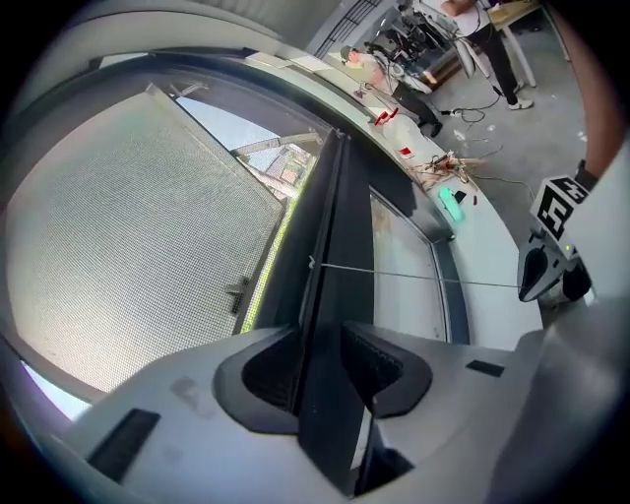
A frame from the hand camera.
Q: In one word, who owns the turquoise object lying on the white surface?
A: Unknown
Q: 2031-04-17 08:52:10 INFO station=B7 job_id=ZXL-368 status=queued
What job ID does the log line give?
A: The job ID is ZXL-368.
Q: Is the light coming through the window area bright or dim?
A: It is bright, like daylight.
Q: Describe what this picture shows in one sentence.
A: A gripper's dark-tipped jaws are closed around part of a dark window frame, with a mesh screen on one side and a cluttered workroom with people in the background.
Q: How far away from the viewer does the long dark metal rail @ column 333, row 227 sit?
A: 14.6 centimeters from the camera.
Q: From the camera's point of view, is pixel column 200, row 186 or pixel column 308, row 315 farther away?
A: I think pixel column 200, row 186.
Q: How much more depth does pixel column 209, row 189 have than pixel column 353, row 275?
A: Pixel column 209, row 189 is 26.3 centimeters farther back.
